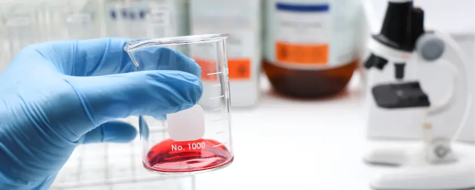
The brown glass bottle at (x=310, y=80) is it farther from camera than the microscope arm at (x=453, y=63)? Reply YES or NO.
YES

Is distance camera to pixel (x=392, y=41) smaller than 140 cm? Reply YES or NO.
YES

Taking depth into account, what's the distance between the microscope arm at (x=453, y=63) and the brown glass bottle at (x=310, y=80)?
~290 mm

